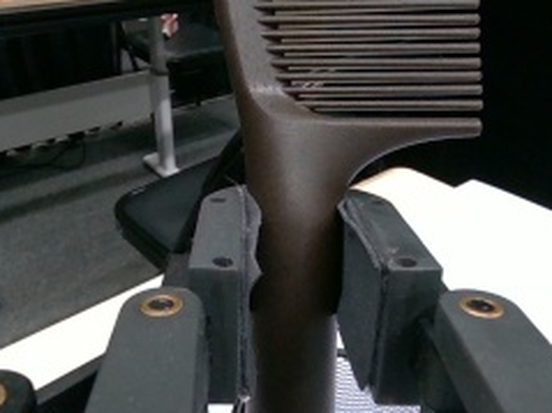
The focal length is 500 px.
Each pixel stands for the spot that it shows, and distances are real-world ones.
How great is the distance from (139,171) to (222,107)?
2.231ft

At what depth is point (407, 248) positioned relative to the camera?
8.4cm

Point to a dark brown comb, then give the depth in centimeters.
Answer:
(347,58), 10.0 centimeters

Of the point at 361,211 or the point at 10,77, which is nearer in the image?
the point at 361,211

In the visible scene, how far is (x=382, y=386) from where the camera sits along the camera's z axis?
8.1 centimetres

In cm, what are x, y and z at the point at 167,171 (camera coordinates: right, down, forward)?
(-39.1, -12.3, 180.3)

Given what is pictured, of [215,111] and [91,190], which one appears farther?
[215,111]

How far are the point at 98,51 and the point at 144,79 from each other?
325 millimetres

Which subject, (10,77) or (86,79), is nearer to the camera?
(10,77)

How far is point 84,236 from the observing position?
1.549 meters

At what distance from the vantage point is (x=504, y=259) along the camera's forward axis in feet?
1.548

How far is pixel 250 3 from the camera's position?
100mm

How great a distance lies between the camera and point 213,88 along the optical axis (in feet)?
7.876

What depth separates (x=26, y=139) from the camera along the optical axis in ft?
4.961

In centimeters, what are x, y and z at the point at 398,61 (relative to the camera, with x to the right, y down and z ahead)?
(2.4, -2.8, 9.9)

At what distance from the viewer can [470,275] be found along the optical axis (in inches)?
17.69

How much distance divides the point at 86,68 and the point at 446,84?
1957 mm

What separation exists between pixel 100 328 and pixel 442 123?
37.0 centimetres
